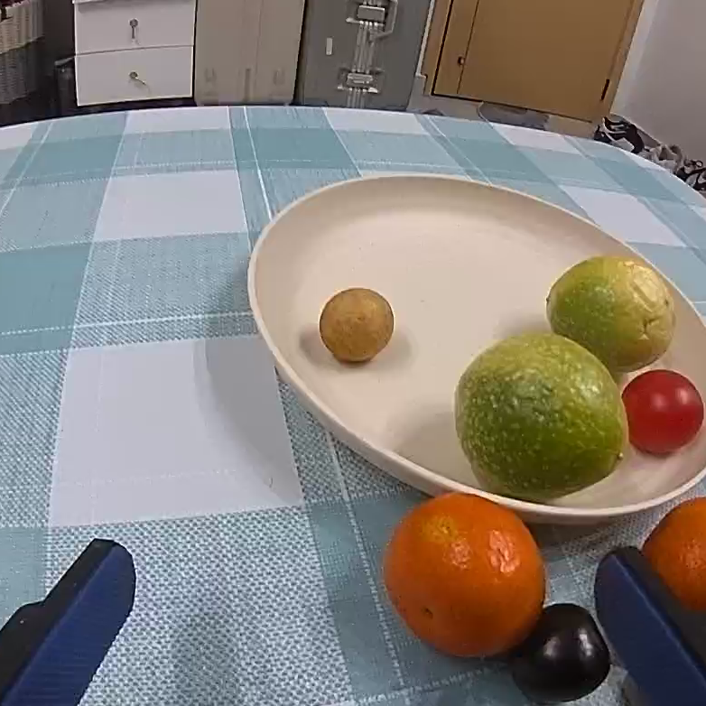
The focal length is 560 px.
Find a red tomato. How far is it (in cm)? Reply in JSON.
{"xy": [660, 400], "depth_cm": 17.5}
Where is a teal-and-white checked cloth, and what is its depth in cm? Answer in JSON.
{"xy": [18, 363], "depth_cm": 18.1}
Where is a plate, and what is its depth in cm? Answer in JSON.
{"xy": [465, 261], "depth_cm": 25.9}
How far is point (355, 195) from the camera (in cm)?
25.3
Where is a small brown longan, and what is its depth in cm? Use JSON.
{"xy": [355, 326], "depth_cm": 18.8}
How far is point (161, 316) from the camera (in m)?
0.210
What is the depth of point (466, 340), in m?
0.221
